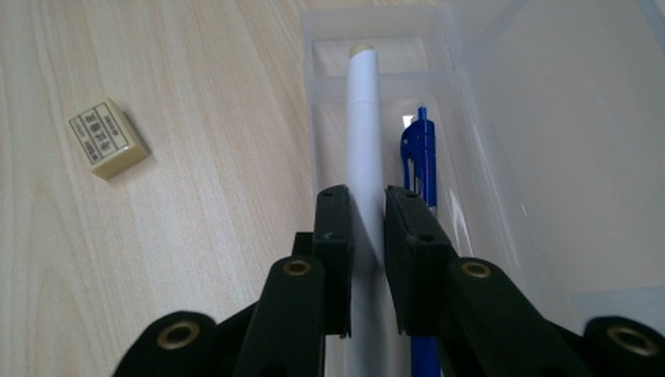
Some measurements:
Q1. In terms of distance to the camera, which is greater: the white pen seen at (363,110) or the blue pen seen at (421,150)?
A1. The blue pen.

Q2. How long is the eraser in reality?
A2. Approximately 1.3 in.

